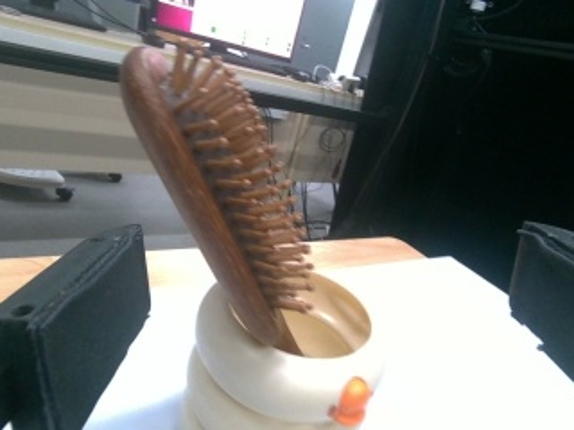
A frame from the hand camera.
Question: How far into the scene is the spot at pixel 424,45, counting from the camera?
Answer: About 1.28 m.

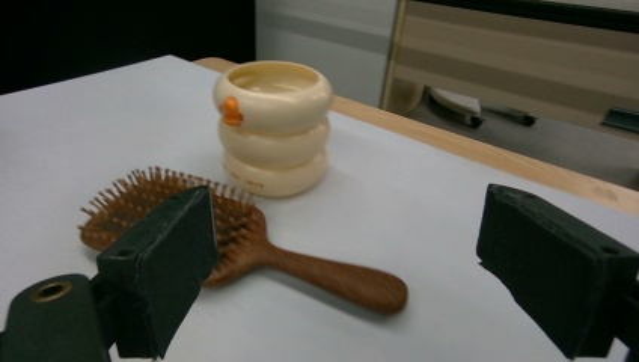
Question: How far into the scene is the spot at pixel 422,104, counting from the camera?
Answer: About 2.00 m.

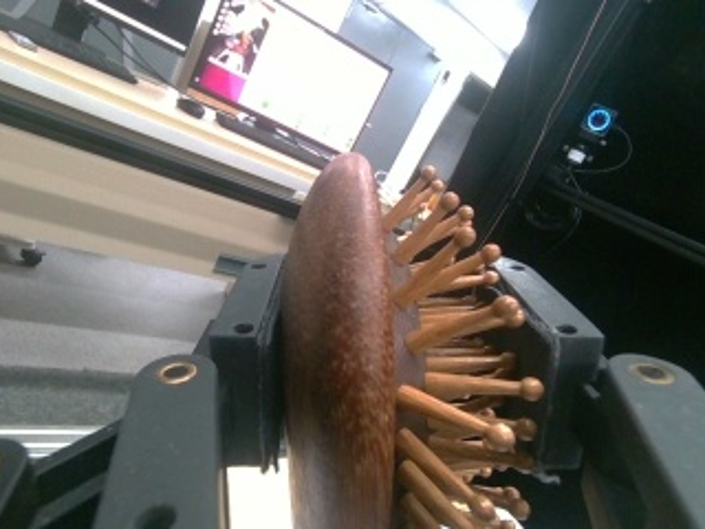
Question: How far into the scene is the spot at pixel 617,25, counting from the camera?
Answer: About 1.22 m.

